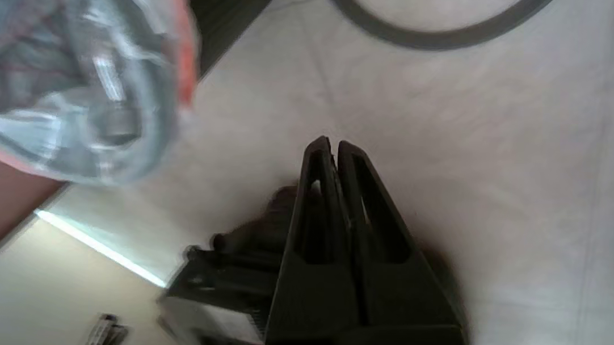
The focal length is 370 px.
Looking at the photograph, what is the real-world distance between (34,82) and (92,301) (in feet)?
3.194

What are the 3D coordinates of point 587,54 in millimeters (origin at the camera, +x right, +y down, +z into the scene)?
(277, -117, 357)

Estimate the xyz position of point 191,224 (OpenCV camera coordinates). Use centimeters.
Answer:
(-27.4, 12.1, 86.4)

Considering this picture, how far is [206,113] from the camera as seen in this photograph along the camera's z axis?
23.40 inches

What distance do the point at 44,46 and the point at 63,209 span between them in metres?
0.908

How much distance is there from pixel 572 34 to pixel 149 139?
39.3 centimetres

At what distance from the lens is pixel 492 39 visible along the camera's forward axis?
376mm

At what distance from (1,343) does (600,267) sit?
131.2 centimetres

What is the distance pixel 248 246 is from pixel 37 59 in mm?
340

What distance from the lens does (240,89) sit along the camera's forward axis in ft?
1.761

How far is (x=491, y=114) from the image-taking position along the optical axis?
43.5cm

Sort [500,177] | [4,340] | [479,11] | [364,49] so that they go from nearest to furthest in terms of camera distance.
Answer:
[479,11], [364,49], [500,177], [4,340]

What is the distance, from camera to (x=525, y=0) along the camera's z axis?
0.342 metres

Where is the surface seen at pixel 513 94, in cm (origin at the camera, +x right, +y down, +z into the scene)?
(23.1, -8.8, 40.9)

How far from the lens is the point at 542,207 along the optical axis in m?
0.502

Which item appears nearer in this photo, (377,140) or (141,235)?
(377,140)

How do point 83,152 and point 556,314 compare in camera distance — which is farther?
point 556,314

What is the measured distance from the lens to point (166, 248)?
1.002m

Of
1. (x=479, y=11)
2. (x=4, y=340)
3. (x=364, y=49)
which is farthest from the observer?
(x=4, y=340)

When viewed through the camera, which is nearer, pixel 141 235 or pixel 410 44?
pixel 410 44

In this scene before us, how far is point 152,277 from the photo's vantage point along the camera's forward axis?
46.57 inches

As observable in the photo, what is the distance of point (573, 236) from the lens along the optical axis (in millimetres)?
517

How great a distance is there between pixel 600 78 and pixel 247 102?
0.430 m
